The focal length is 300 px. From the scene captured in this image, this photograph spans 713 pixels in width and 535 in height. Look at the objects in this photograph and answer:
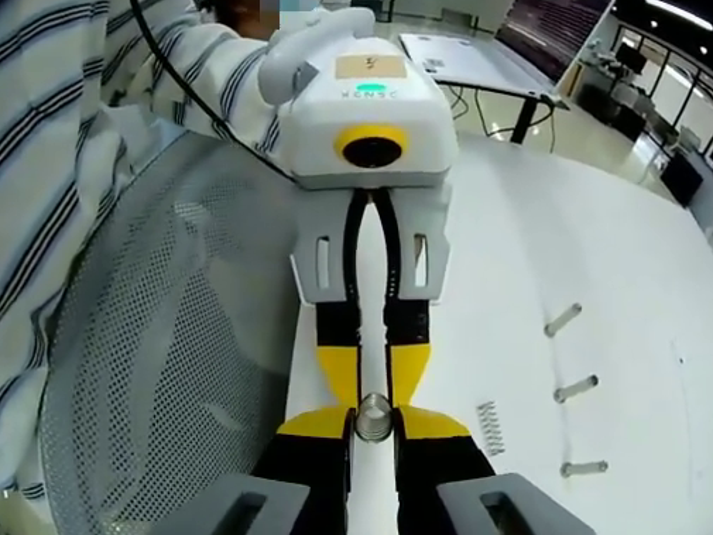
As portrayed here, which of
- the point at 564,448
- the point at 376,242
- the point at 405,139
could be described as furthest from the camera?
the point at 376,242

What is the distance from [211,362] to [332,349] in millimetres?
137

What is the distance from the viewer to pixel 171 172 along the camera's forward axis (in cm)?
20.7

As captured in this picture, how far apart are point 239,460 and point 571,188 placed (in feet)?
2.159

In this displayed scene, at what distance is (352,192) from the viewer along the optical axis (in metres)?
0.151

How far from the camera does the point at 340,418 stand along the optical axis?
97mm

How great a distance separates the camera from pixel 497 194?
41.7cm

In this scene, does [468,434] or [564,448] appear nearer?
[468,434]

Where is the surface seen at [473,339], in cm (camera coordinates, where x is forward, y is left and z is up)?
(28.0, -11.8, -7.2)

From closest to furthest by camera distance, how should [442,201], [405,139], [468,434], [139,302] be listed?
[468,434]
[405,139]
[442,201]
[139,302]

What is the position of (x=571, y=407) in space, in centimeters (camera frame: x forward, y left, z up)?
(23.0, -22.7, -14.7)

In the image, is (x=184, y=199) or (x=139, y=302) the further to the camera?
(x=184, y=199)

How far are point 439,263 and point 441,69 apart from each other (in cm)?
41.8

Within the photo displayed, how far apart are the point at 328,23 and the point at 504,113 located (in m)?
2.955

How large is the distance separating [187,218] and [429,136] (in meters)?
0.211

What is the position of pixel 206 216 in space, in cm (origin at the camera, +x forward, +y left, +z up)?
(24.2, 13.5, 4.6)

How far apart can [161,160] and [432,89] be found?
21.7cm

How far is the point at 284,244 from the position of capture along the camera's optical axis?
0.329 m

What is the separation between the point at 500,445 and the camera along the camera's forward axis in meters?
0.213

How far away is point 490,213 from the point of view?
38.9 centimetres

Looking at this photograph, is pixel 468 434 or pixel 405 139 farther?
pixel 405 139

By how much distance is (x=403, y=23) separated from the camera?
419.6 centimetres

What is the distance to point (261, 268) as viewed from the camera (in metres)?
0.295
